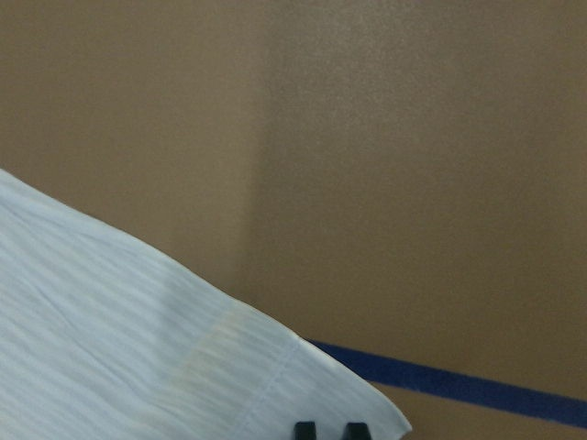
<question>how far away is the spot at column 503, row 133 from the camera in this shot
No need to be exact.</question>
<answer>~159mm</answer>
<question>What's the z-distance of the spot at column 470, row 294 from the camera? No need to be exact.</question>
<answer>~157mm</answer>
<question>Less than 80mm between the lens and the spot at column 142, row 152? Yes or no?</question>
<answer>no</answer>
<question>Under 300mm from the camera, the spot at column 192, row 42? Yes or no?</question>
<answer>yes</answer>
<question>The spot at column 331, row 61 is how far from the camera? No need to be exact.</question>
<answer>~162mm</answer>
